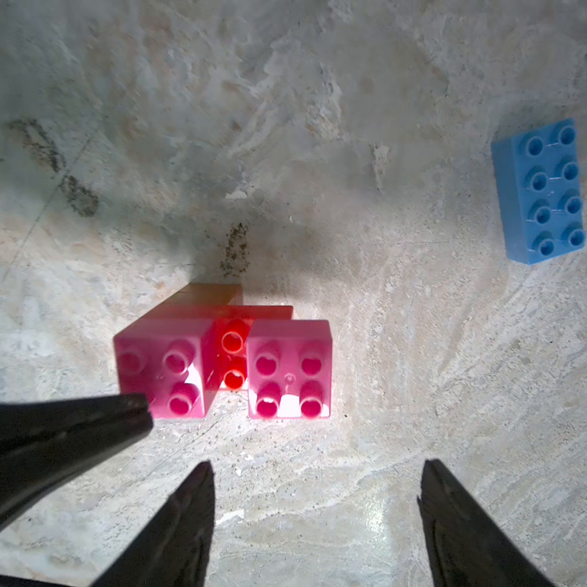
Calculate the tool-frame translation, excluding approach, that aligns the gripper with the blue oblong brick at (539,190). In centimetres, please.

right 11.1 cm / up 5.6 cm

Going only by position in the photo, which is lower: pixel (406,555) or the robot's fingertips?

pixel (406,555)

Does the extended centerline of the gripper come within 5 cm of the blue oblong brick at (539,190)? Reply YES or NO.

NO

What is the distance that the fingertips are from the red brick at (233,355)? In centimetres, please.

about 5.8 cm

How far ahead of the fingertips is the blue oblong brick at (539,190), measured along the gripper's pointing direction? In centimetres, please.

about 10.6 cm

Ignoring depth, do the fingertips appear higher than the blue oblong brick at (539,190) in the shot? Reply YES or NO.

NO

